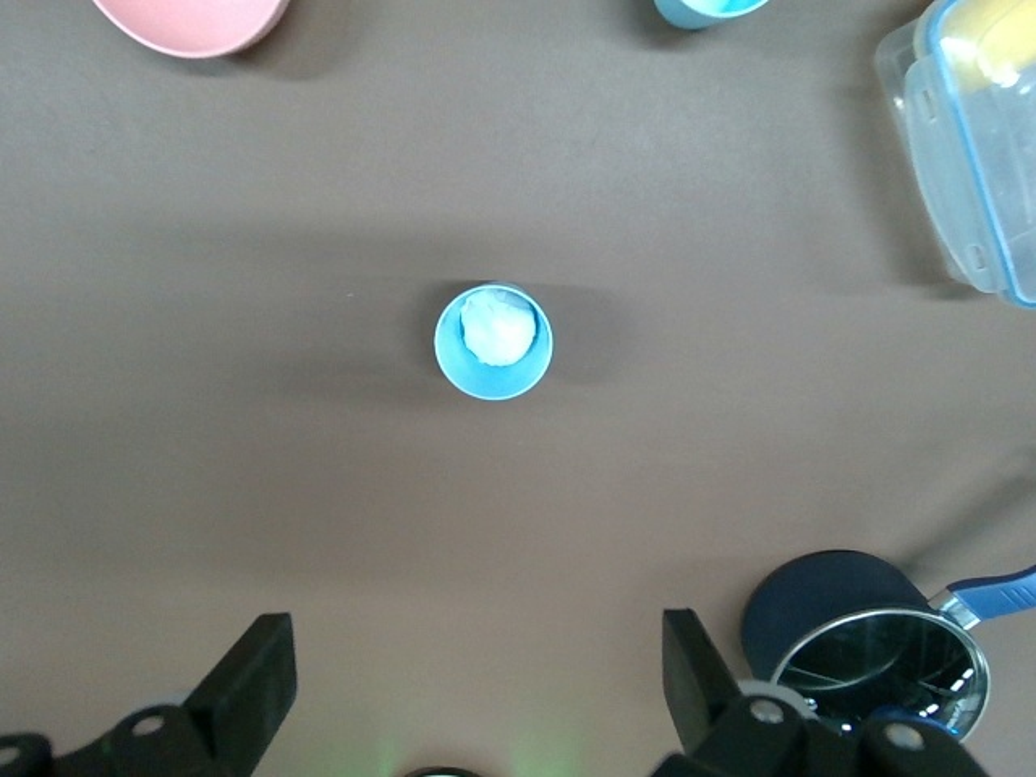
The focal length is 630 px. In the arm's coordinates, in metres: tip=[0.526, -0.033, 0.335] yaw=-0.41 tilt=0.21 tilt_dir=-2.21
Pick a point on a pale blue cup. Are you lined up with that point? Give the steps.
Pale blue cup: pixel (483, 381)
Where the gripper would land: (522, 335)
Gap right in the image: about -0.028 m
Gap up in the image: about -0.031 m
Image right, in the arm's axes = (cos(yaw), sin(yaw)) = (cos(-0.41), sin(-0.41)) = (0.917, -0.399)
Image up, in the arm's axes = (-sin(yaw), cos(yaw)) = (0.399, 0.917)
Move = gap right * image right + gap up * image up = -0.028 * (0.917, -0.399) + (-0.031) * (0.399, 0.917) = (-0.038, -0.017) m
New position = tip + move = (0.526, -0.033) + (-0.038, -0.017) = (0.488, -0.050) m
Distance to move = sqrt((-0.038)^2 + (-0.017)^2) = 0.042 m
Lined up (within 0.02 m)? 0.042 >= 0.02, so no
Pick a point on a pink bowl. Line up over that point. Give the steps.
Pink bowl: pixel (182, 28)
Where the gripper would land: (522, 335)
Gap right in the image: about -0.217 m
Gap up in the image: about 0.209 m
Image right, in the arm's axes = (cos(yaw), sin(yaw)) = (cos(-0.41), sin(-0.41)) = (0.917, -0.399)
Image up, in the arm's axes = (-sin(yaw), cos(yaw)) = (0.399, 0.917)
Move = gap right * image right + gap up * image up = -0.217 * (0.917, -0.399) + 0.209 * (0.399, 0.917) = (-0.116, 0.278) m
New position = tip + move = (0.526, -0.033) + (-0.116, 0.278) = (0.410, 0.245) m
Distance to move = sqrt((-0.116)^2 + 0.278^2) = 0.301 m
Lined up to begin with (within 0.02 m)? 0.301 >= 0.02, so no
